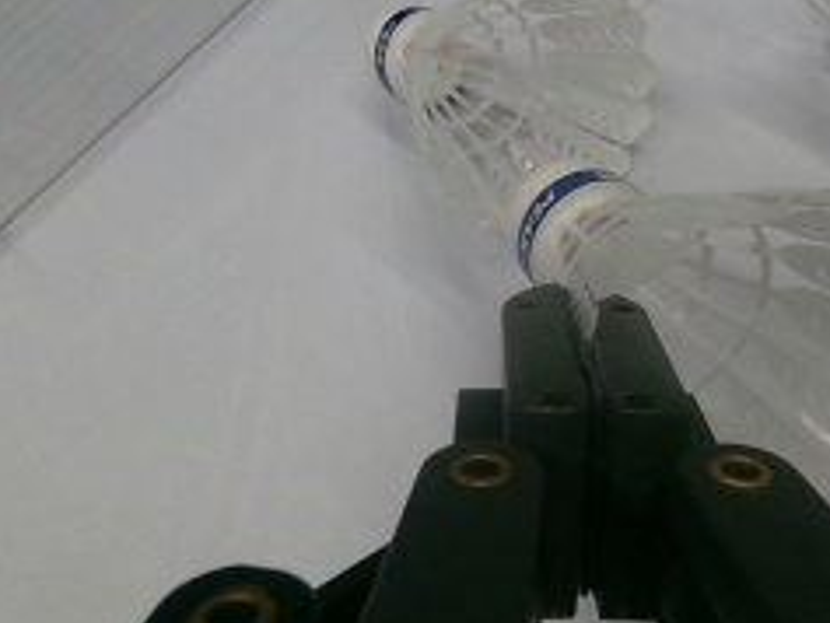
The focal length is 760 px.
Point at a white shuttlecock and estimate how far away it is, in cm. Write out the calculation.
Location: (516, 64)
Endpoints: (419, 129), (642, 36)
Span in pixels = √((642 − 419)² + (129 − 36)²) = 242 px
Physical span ≈ 5.9 cm
Distance = focal length × physical span / span in pixels = 760 × 5.9 / 242 = 18.5 cm
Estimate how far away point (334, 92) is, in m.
0.233
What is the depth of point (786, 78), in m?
0.198
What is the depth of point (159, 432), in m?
0.193
